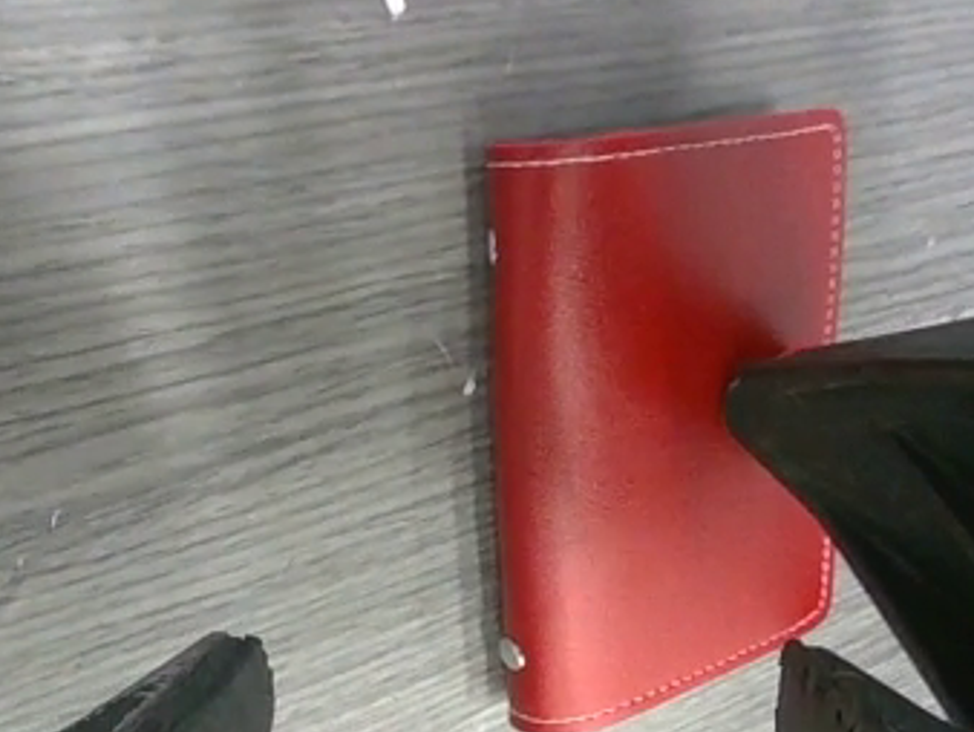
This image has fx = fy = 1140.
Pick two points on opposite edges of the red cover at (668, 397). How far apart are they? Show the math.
Actual span: about 10.5 cm
Edges: (665, 130), (673, 695)
Span in pixels = sqrt((673 - 665)^2 + (695 - 130)^2) = 565 px
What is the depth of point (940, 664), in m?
0.176
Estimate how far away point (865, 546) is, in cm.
18.7
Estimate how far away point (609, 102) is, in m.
0.191
